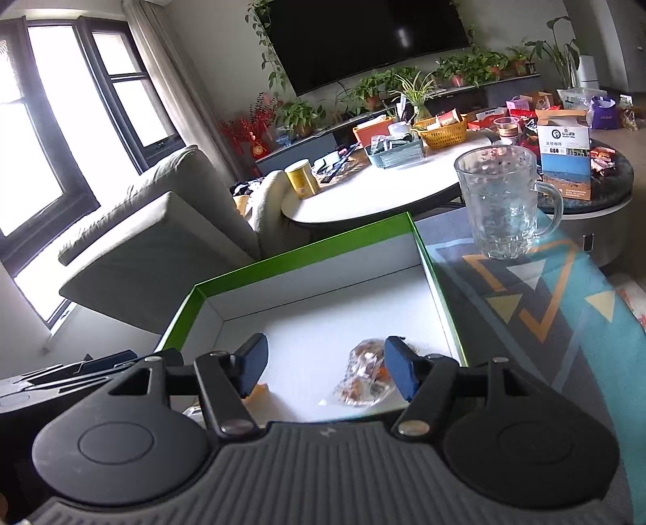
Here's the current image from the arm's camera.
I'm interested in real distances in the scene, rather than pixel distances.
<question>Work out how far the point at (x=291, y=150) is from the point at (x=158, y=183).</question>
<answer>75 in</answer>
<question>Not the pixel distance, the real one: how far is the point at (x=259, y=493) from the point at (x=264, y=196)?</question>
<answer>37 in</answer>
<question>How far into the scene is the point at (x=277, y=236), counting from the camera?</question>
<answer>36 in</answer>
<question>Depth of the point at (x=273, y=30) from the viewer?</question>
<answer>73 in</answer>
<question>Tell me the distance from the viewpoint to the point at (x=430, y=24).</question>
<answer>69 in</answer>
